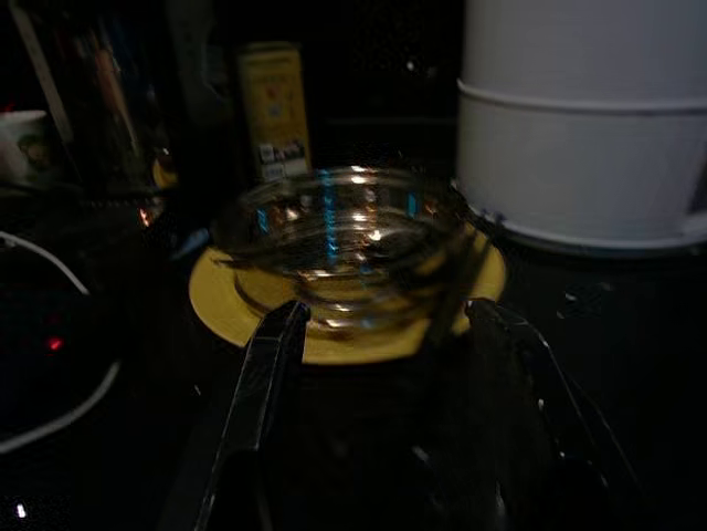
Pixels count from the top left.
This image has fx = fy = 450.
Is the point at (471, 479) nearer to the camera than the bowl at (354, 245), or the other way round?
the point at (471, 479)
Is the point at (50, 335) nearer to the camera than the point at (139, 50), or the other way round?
the point at (50, 335)
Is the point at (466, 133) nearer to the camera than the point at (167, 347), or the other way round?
the point at (167, 347)
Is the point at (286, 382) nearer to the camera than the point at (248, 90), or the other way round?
the point at (286, 382)
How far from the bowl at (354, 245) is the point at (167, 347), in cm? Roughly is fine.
14 cm
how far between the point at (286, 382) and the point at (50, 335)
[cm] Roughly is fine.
25 cm
